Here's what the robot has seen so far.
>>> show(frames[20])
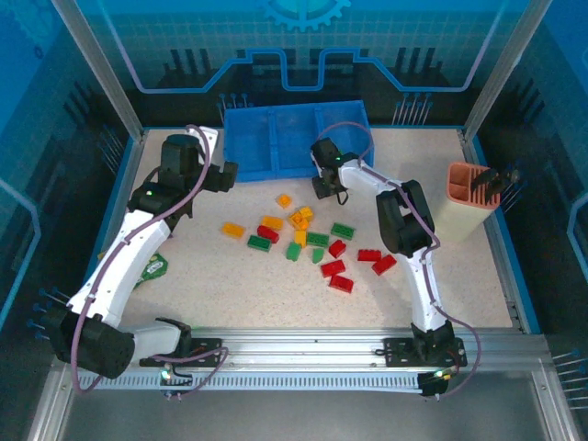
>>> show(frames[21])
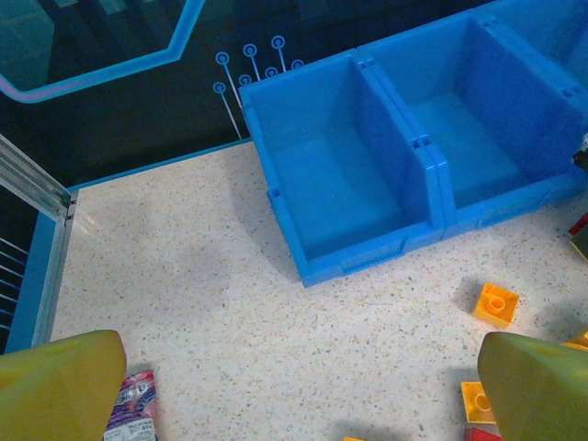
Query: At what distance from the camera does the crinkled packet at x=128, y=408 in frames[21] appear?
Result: ~34.3 cm
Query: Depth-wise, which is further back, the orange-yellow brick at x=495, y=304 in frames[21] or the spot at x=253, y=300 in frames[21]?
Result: The spot at x=253, y=300 in frames[21]
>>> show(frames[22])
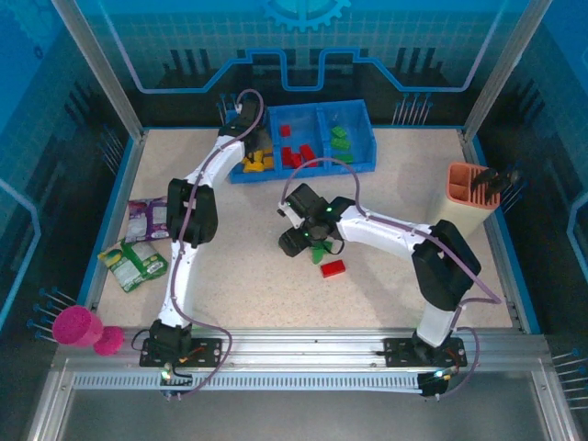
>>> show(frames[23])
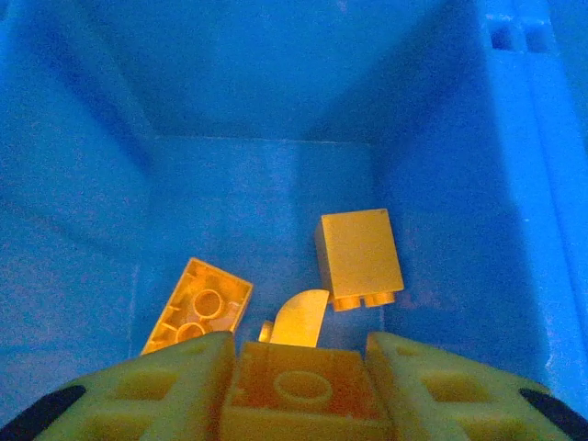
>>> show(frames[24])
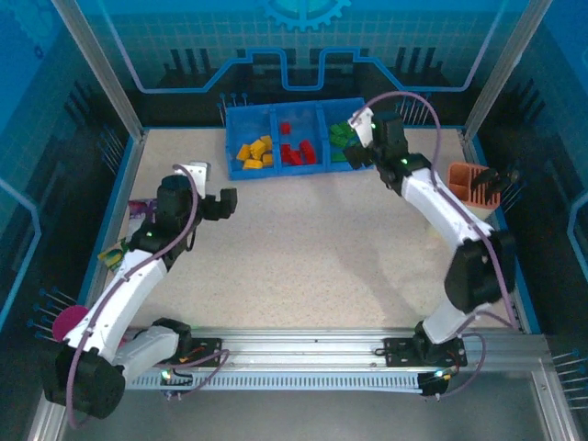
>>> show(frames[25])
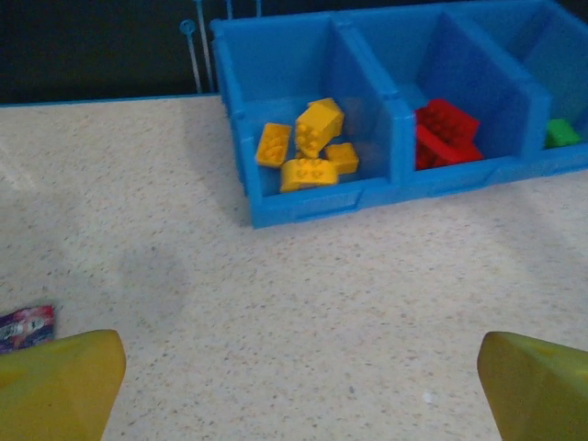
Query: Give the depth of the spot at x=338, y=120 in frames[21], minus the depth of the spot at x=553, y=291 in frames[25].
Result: 14.1 cm
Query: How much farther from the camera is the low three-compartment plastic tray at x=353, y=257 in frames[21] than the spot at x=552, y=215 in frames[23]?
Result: 26.9 cm
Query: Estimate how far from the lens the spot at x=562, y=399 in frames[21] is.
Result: ~6.5 cm
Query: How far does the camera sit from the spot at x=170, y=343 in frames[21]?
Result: ~40.0 cm
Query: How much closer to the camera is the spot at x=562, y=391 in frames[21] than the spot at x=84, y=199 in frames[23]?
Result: 7.9 cm
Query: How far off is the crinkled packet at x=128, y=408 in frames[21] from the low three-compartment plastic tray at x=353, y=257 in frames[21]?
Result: ~26.4 cm
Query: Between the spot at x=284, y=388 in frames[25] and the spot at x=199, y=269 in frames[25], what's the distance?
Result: ~13.8 cm
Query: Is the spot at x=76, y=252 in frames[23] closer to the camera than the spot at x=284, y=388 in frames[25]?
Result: Yes
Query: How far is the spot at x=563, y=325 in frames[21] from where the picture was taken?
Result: ~33.8 cm
